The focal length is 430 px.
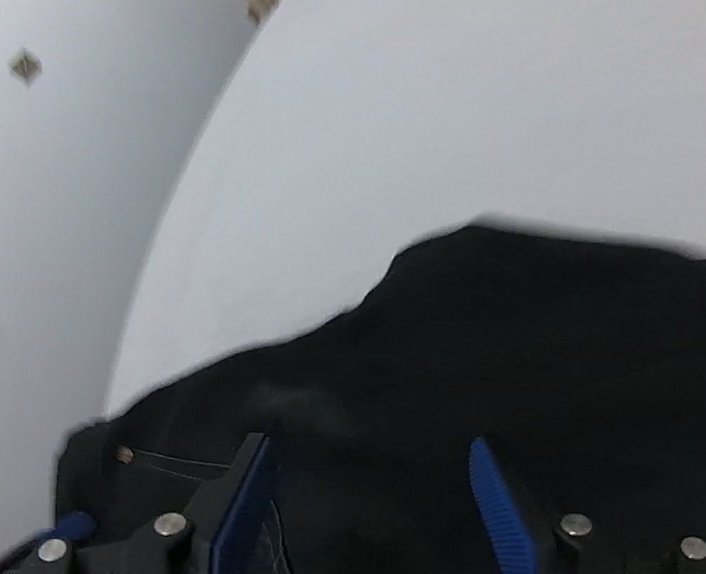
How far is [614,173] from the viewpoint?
5.22 inches

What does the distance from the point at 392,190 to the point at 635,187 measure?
108mm

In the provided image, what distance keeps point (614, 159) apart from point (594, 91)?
0.148ft

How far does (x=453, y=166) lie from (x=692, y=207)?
0.103 metres

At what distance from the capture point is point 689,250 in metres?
0.105

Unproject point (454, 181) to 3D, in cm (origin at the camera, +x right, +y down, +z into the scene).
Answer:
(4.2, -4.6, 17.6)

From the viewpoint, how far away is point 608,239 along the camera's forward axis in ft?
0.403

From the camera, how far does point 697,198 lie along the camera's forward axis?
10.8cm

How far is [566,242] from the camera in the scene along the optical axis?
0.130m

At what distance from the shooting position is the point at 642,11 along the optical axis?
16.1 cm

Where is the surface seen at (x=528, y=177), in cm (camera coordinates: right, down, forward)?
(6.8, -4.4, 15.4)

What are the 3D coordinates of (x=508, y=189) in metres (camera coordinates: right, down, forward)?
(0.060, -0.039, 0.157)

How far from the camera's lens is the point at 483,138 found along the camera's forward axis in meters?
0.180

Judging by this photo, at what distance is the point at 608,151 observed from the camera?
13.8 centimetres

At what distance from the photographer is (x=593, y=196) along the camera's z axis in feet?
0.439
